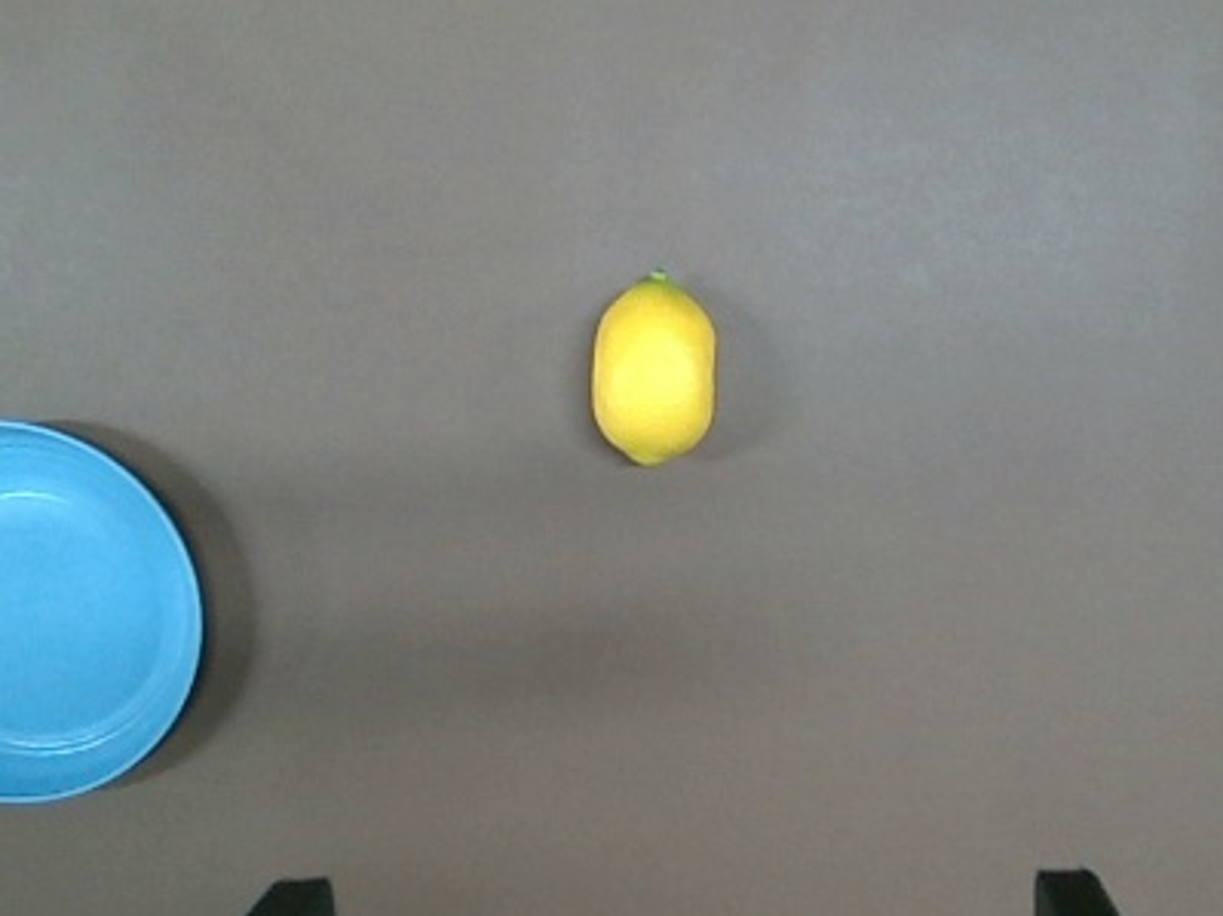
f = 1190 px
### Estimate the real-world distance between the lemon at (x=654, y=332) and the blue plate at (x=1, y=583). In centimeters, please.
approximately 37.6cm

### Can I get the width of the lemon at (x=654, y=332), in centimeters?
approximately 5.6cm

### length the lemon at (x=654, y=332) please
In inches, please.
approximately 3.7in

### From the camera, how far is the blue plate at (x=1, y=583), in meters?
approximately 0.617m

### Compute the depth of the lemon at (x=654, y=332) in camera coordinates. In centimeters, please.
approximately 55.4cm

